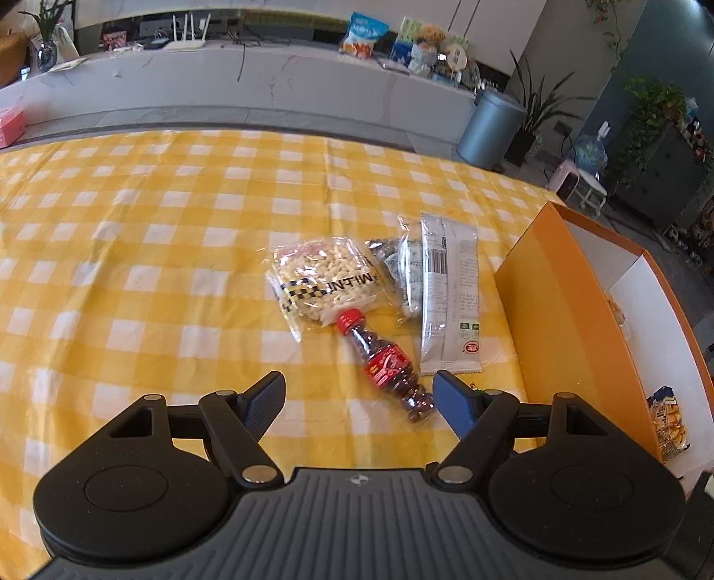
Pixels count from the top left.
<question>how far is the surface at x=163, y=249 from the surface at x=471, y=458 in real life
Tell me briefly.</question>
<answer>About 312 mm.</answer>
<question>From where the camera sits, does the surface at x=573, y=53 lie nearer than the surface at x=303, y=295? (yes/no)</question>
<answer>No.</answer>
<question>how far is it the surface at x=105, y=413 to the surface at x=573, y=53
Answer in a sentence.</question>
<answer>I get 2613 mm.</answer>
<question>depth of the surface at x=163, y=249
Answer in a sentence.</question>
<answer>It's 278 mm away.</answer>
